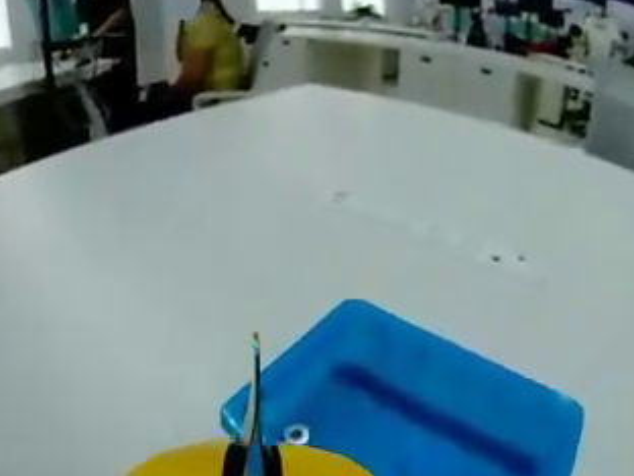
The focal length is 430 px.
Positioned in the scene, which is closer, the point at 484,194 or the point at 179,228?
the point at 179,228

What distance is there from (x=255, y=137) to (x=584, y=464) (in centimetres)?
65.6

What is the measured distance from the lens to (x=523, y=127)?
2.595 metres

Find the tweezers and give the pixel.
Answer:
(255, 397)

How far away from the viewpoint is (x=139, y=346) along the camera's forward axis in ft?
0.957

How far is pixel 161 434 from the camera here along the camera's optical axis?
230mm

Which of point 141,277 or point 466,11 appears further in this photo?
point 466,11

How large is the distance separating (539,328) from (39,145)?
2547 millimetres

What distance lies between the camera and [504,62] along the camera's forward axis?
2.233 m

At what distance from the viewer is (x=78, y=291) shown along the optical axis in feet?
1.109

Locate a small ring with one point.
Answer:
[299,434]

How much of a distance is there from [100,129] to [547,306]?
220.7 centimetres

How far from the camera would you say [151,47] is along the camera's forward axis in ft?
13.306

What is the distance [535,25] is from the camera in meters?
4.037

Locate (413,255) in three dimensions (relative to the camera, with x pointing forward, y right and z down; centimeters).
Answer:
(42.0, 9.6, 1.7)

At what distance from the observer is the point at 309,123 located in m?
0.800

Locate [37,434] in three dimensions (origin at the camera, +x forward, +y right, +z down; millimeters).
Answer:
(210, -172, 128)

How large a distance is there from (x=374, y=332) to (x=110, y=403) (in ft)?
0.586

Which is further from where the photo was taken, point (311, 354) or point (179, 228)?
point (179, 228)
